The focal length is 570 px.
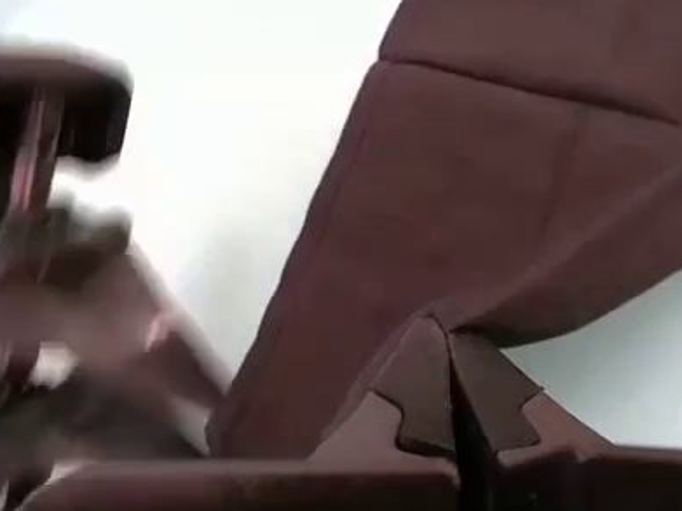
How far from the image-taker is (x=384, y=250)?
276 mm

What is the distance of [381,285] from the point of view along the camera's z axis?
0.892ft

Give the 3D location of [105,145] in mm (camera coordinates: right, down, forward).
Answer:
(-87, -41, 215)

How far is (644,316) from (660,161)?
0.222ft

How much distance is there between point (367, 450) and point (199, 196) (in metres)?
0.29

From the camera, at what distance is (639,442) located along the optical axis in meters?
0.21

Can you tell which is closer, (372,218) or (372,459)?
(372,459)

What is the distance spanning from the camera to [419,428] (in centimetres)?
6.5

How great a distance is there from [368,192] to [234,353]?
0.11 meters

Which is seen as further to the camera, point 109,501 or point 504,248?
point 504,248

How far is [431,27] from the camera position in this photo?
29.8cm

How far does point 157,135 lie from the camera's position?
1.182ft

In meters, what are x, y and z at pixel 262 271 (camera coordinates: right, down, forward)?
(-0.041, 0.008, 0.301)

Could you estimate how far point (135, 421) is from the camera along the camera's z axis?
0.652ft

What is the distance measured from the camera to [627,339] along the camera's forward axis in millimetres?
218

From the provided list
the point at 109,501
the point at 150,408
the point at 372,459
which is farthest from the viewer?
the point at 150,408

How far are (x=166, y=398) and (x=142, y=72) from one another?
265 mm

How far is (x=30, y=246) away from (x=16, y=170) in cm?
2.6

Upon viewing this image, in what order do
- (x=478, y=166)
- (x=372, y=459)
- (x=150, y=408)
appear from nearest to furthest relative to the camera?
1. (x=372, y=459)
2. (x=150, y=408)
3. (x=478, y=166)

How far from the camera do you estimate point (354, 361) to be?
0.27 m

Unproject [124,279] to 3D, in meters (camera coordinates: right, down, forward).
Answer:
(-0.073, 0.008, 0.197)

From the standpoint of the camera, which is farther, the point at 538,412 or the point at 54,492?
the point at 538,412

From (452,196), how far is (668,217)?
94 mm
